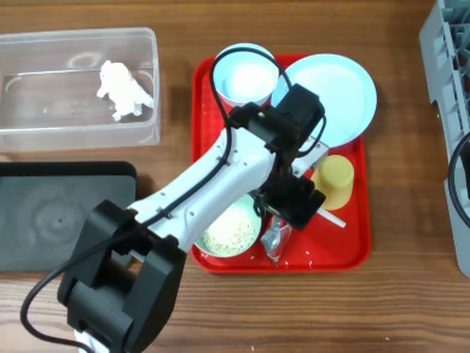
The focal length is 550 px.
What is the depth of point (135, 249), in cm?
51.1
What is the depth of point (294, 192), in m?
0.778
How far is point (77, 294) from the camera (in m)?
0.502
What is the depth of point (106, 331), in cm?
50.0
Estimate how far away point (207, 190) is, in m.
0.530
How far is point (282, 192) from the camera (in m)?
0.757
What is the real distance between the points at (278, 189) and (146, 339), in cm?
30.1
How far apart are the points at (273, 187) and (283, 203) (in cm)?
5.3
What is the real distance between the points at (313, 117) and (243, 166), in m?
0.182
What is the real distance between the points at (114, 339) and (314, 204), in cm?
38.6
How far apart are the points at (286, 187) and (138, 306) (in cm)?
33.4
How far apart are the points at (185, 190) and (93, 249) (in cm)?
10.0
